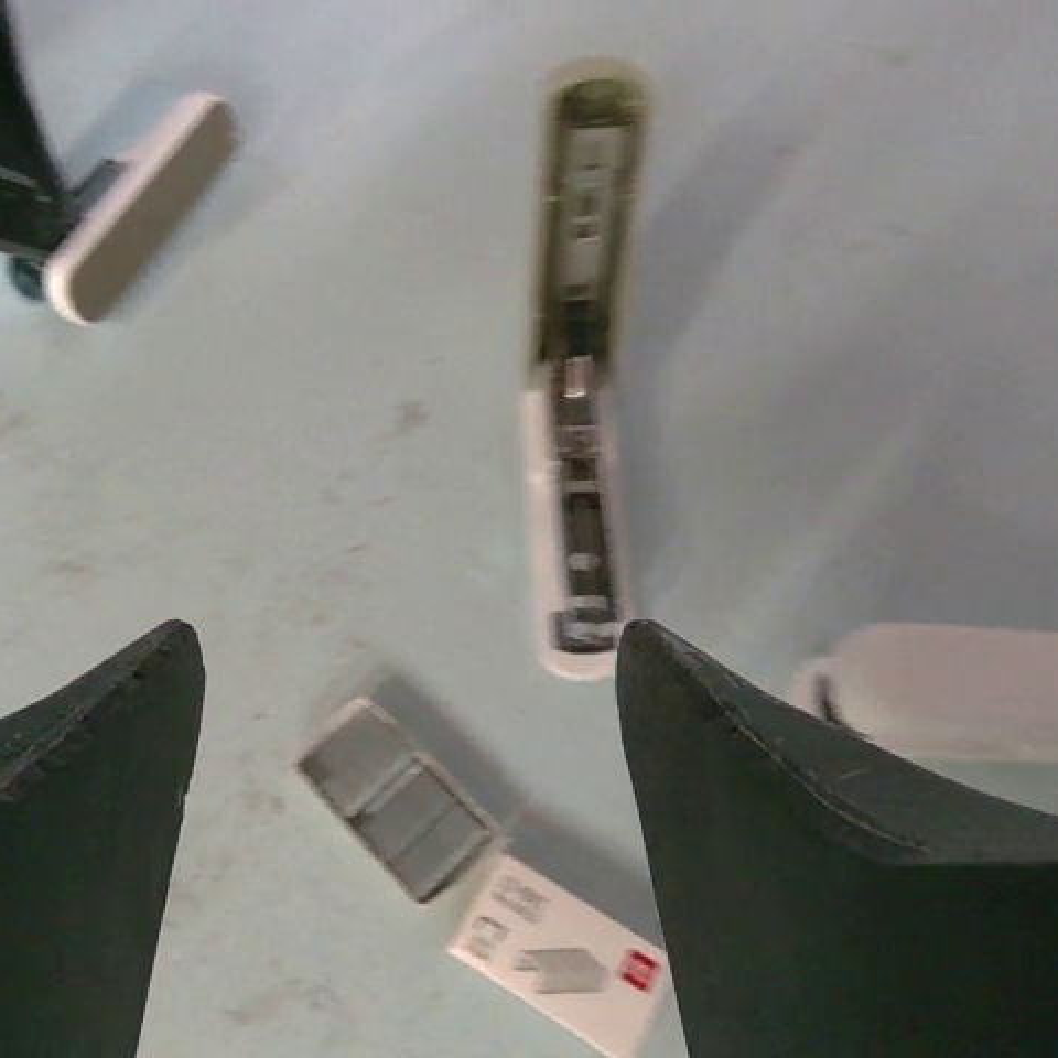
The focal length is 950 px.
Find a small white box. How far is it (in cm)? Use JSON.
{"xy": [541, 942], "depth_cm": 25.1}
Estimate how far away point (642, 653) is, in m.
0.131
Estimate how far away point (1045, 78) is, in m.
0.385
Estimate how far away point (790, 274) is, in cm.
35.0
